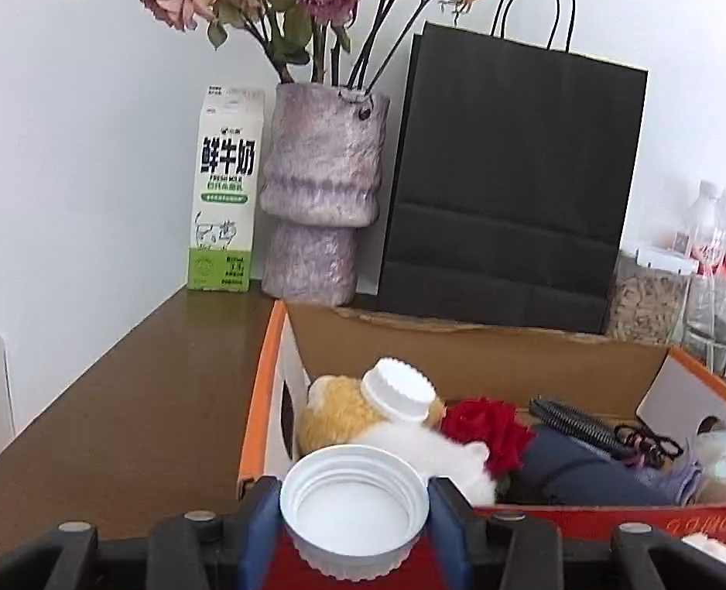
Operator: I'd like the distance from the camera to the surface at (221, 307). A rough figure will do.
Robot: Depth: 24 inches.
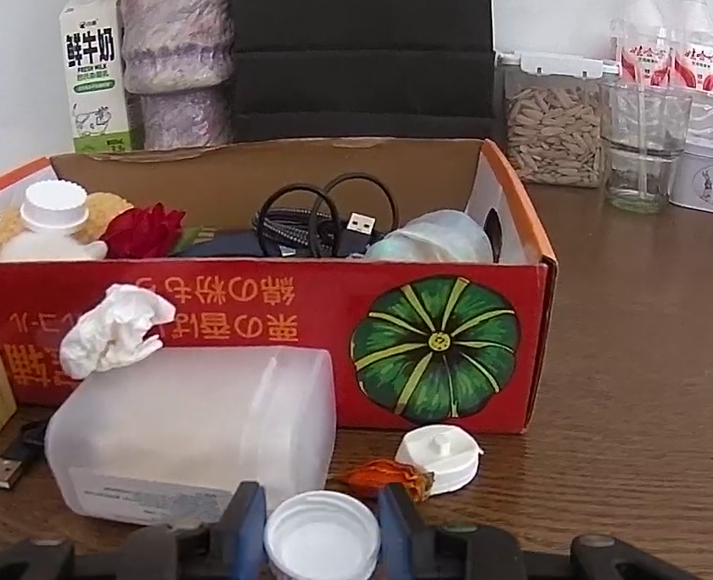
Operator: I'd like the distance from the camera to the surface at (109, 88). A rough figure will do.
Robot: Depth: 26 inches.
